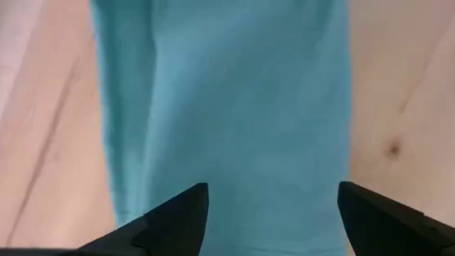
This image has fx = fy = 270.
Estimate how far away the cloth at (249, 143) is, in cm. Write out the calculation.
Physical span ≈ 16.6 cm
Edges: (105, 143), (348, 143)
Span in pixels = 348 − 105 = 243 px
Distance = focal length × physical span ÷ span in pixels = 270 × 16.6 ÷ 243 = 18.4 cm
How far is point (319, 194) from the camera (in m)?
0.167
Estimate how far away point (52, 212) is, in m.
0.201
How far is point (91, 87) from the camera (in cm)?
19.2
